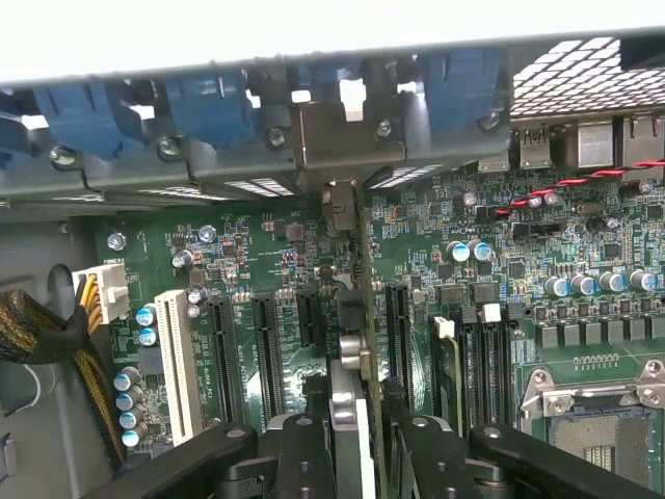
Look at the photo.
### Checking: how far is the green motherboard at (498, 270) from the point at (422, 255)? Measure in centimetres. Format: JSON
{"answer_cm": 3.7}

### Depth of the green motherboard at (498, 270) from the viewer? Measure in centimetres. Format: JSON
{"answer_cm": 19.1}

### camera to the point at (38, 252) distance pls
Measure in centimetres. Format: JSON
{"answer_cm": 16.0}

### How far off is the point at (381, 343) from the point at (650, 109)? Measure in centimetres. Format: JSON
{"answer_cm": 14.2}

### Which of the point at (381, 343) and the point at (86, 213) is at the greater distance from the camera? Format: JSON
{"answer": "point at (381, 343)"}

